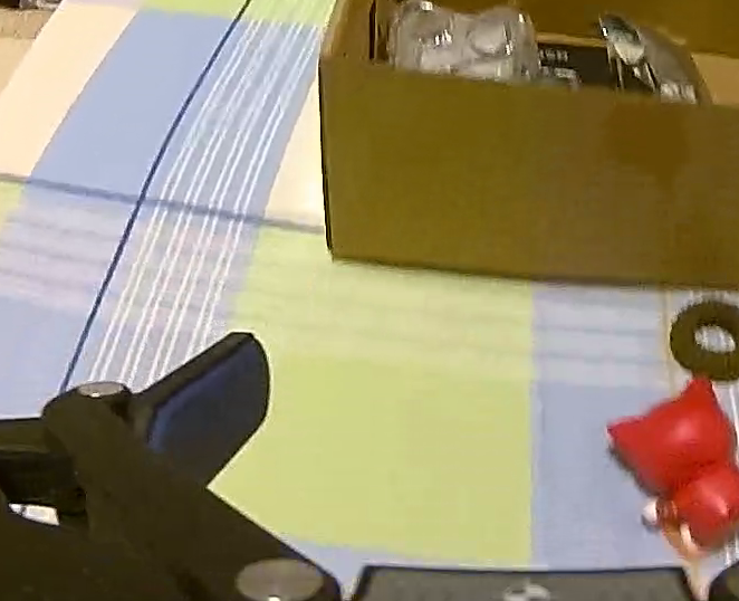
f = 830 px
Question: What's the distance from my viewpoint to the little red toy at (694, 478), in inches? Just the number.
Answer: 12.8

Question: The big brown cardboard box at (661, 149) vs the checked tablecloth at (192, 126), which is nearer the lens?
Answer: big brown cardboard box

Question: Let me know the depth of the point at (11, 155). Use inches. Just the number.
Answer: 18.6

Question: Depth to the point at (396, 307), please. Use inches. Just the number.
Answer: 16.5

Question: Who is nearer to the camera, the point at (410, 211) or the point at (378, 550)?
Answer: point at (378, 550)

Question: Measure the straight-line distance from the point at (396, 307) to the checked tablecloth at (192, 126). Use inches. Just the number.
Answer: 6.9

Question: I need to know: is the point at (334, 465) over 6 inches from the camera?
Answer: Yes.

